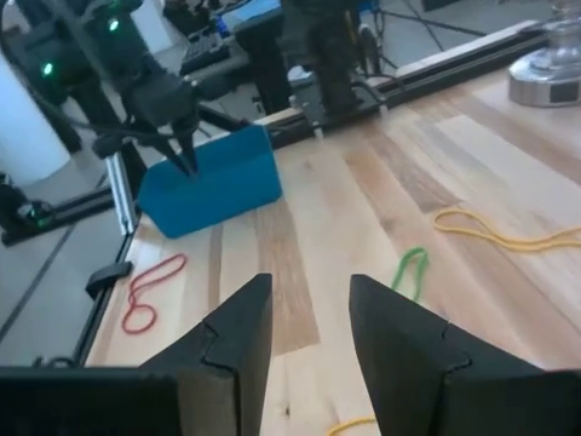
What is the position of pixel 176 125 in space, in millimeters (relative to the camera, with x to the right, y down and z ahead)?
(-139, -112, 470)

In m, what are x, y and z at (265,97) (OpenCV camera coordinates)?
(-0.071, -0.339, 1.105)

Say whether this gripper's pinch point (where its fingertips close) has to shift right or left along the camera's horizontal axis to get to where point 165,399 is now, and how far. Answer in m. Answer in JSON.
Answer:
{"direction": "left", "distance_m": 0.018}

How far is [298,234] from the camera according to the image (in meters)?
0.439

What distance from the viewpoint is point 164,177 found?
22.69 inches

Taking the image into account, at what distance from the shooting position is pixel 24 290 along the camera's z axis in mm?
2234

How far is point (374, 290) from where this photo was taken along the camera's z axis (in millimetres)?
93

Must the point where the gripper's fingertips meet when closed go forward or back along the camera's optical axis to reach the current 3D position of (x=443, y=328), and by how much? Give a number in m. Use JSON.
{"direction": "back", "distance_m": 0.036}

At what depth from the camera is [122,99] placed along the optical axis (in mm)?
438

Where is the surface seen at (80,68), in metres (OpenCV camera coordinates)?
(-0.225, -0.160, 0.409)

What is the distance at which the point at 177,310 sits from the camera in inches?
15.64

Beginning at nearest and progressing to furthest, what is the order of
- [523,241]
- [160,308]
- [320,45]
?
[523,241]
[160,308]
[320,45]

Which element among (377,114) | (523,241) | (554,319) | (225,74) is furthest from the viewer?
(225,74)

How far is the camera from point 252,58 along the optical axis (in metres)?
1.035

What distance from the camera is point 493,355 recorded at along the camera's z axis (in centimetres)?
6.4

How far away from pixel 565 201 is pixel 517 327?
0.149 metres

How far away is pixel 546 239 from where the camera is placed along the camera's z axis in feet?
1.069

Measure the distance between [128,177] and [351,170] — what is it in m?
0.357

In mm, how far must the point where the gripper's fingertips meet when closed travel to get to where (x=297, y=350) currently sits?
221

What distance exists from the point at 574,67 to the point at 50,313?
2.277m

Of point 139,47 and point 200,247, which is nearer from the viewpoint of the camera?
point 139,47

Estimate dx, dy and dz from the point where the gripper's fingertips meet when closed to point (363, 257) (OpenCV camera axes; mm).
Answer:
(63, 18, 267)

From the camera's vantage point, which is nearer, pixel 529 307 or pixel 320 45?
pixel 529 307

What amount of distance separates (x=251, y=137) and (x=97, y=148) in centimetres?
22.0

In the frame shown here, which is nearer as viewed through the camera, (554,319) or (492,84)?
(554,319)

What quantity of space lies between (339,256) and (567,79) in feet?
1.137
